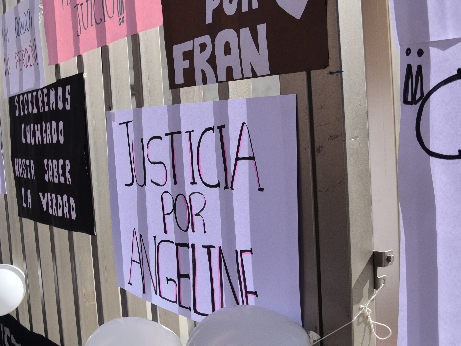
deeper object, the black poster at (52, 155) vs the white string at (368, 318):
black poster
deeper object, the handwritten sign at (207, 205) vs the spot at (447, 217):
handwritten sign at (207, 205)
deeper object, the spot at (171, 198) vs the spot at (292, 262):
spot at (171, 198)
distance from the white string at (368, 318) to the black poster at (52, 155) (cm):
121.1
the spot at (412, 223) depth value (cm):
101.5
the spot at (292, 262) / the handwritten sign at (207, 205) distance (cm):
24.6
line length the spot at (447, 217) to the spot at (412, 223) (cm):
6.3
